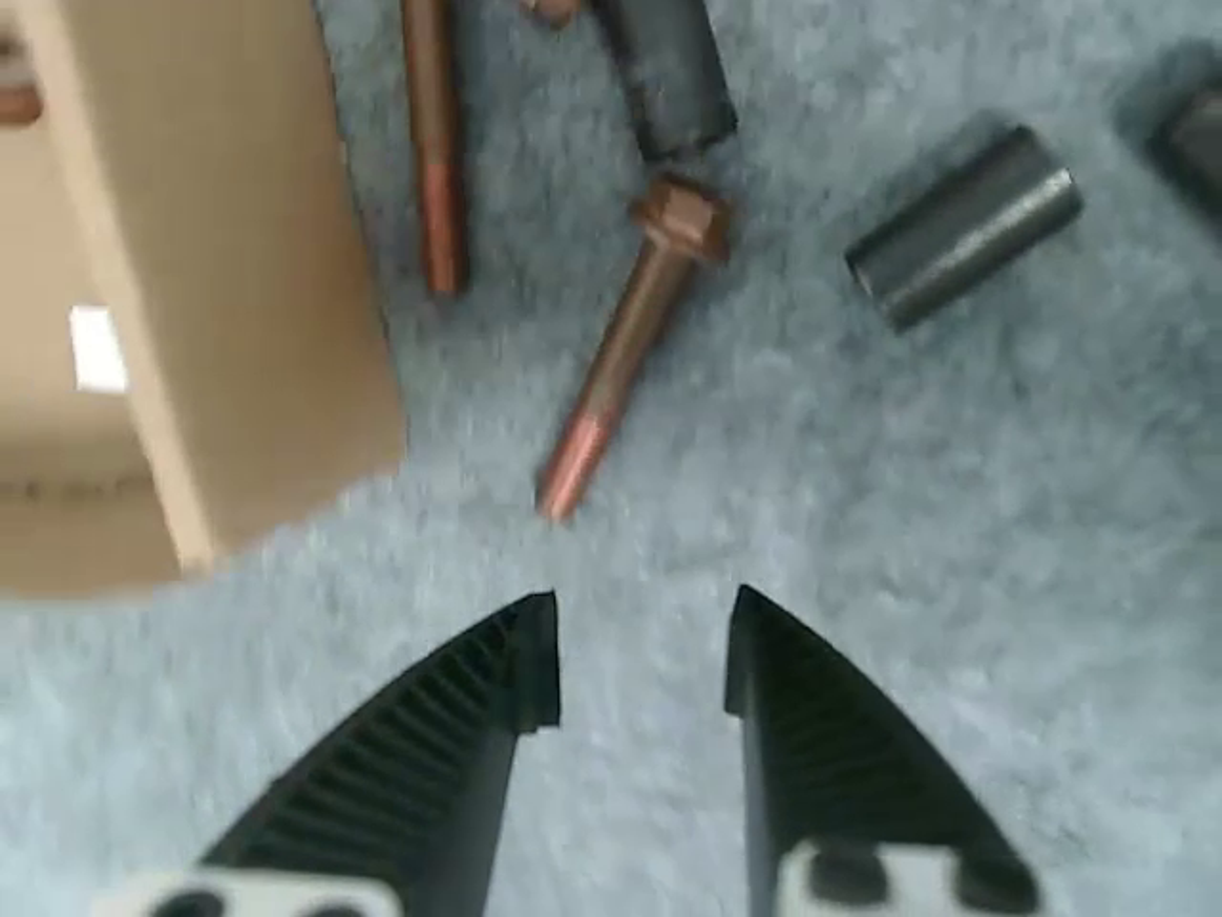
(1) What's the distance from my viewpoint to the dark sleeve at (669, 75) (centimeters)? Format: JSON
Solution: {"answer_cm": 14.5}
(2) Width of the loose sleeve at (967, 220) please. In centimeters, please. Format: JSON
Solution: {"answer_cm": 1.8}
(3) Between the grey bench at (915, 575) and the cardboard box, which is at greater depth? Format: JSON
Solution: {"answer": "grey bench"}
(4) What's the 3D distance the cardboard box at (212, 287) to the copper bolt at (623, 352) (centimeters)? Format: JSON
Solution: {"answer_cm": 7.3}
